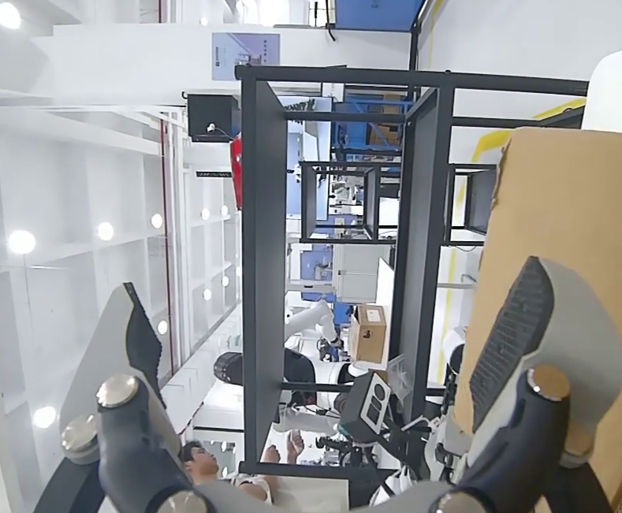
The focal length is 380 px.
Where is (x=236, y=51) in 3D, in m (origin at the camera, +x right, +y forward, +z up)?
(-0.767, 3.762, 1.993)

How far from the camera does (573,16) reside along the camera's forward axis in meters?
1.373

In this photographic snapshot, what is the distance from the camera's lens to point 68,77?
12.852ft

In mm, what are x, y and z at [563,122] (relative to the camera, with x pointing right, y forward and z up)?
(584, 833, 305)

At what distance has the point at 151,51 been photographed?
379.3 centimetres

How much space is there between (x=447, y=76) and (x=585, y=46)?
1.168 meters

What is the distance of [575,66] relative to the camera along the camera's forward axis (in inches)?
54.23

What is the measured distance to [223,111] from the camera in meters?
3.847

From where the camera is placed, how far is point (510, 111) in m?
1.966

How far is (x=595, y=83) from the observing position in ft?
1.375

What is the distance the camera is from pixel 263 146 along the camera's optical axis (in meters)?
0.742

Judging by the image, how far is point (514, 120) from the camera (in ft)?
3.088

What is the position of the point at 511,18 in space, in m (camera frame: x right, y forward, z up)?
(1.070, 1.919, 1.277)
